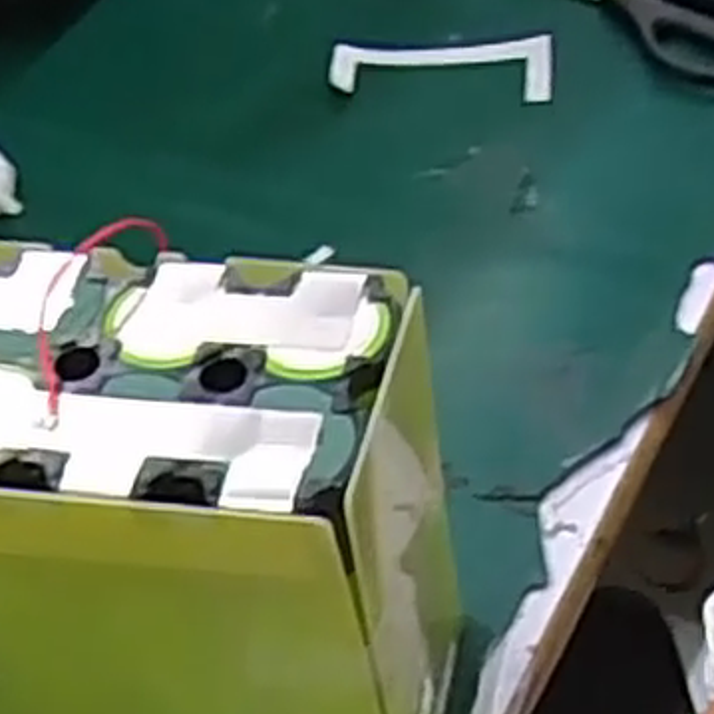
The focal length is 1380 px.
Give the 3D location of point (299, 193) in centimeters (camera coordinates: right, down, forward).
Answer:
(-2.4, -6.8, 57.6)

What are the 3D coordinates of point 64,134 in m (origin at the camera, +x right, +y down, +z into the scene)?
(-0.128, -0.098, 0.622)

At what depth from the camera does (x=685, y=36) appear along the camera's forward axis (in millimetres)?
607

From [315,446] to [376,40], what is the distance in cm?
38.1

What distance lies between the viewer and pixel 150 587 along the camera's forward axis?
12.25 inches

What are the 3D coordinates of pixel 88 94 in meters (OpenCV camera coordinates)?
(-0.122, -0.120, 0.645)

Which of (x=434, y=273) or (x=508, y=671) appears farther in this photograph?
(x=434, y=273)

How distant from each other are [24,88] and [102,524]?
0.413 metres

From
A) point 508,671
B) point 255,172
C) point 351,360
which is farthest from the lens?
point 255,172

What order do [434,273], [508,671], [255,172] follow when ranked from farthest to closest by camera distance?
[255,172]
[434,273]
[508,671]

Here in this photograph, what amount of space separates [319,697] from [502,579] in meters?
0.111

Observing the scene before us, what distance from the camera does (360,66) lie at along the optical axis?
62.3cm

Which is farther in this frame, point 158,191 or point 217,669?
point 158,191

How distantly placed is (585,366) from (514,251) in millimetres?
68

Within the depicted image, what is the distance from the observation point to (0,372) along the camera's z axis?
1.038ft

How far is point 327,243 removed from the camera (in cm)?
55.1

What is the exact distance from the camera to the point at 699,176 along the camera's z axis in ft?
1.813

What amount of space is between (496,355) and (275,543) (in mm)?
224

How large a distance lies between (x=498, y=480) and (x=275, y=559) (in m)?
0.175

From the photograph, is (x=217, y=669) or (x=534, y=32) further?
(x=534, y=32)

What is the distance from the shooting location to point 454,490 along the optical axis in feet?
1.491

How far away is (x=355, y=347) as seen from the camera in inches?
12.10

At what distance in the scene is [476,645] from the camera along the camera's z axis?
41.0cm
